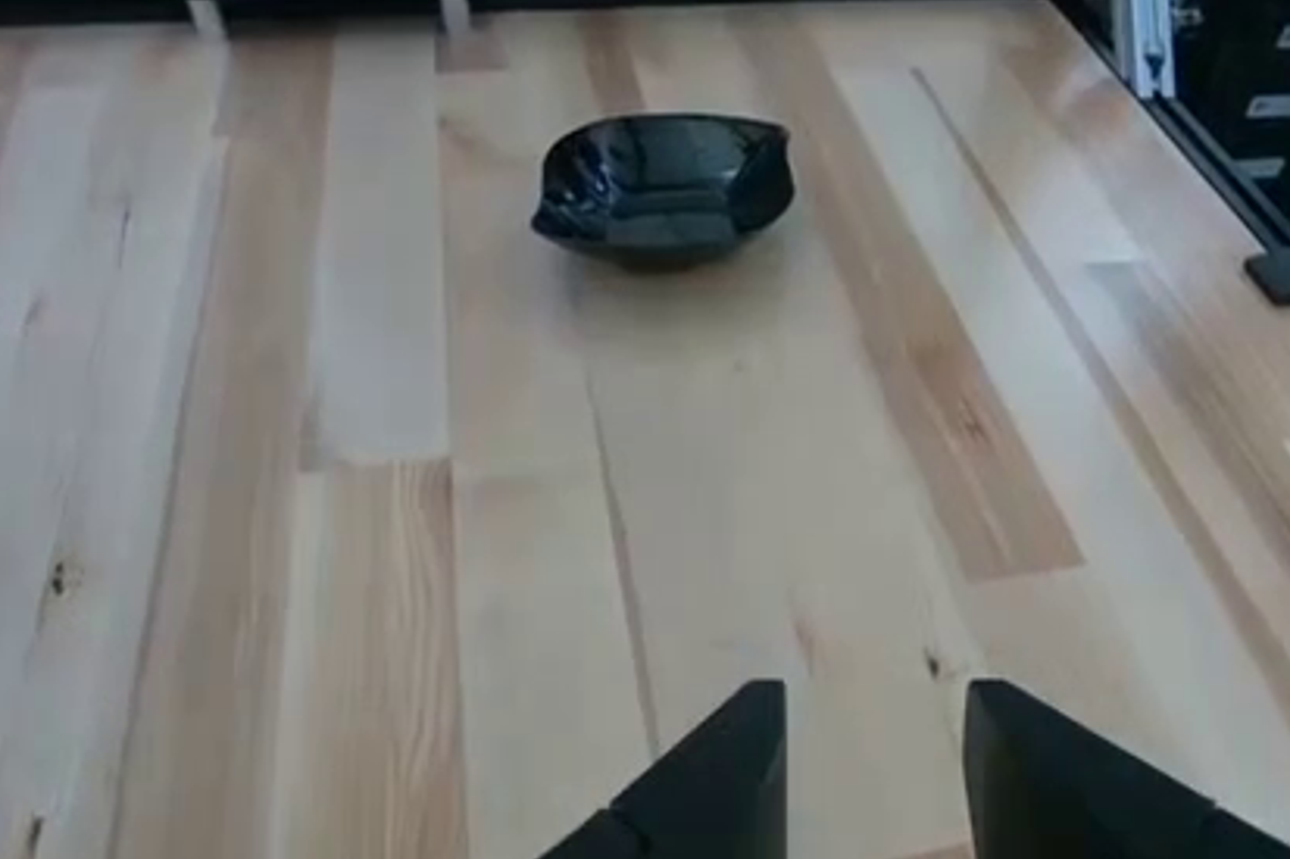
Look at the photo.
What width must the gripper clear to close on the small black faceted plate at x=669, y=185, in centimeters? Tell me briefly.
9.0 cm, roughly.
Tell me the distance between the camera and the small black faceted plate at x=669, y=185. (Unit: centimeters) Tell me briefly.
36.8 cm or so.
